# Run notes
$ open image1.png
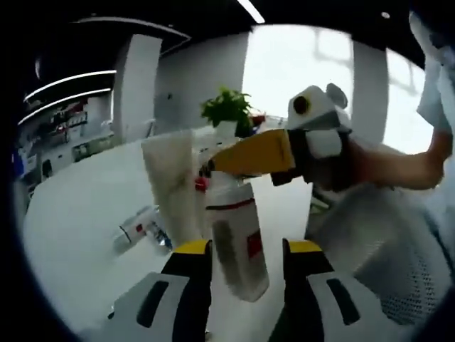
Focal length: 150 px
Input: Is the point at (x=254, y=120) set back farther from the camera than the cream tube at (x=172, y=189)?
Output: yes
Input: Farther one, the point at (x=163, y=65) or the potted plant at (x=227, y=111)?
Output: the point at (x=163, y=65)
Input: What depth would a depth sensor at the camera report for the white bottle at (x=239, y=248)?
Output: 9.7 centimeters
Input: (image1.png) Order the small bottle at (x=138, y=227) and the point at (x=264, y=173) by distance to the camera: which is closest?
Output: the point at (x=264, y=173)
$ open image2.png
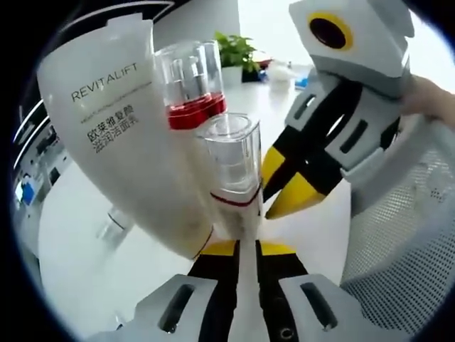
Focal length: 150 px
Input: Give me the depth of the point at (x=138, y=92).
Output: 4.4 centimeters
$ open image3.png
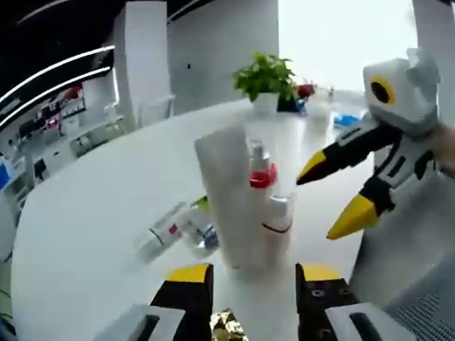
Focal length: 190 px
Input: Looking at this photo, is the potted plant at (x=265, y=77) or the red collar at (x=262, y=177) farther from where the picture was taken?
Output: the potted plant
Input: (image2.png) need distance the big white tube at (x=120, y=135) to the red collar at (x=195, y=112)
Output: 4.1 centimeters
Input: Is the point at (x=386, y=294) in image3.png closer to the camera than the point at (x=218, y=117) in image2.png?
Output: no
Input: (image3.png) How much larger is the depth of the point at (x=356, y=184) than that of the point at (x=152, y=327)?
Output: 30.9 centimeters
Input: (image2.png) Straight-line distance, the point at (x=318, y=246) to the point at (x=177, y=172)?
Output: 14.6 centimeters
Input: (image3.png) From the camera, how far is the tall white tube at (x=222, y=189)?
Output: 14.0 centimeters
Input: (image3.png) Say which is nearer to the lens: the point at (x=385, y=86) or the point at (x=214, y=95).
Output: the point at (x=385, y=86)
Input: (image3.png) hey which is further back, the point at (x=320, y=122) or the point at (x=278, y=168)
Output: the point at (x=320, y=122)
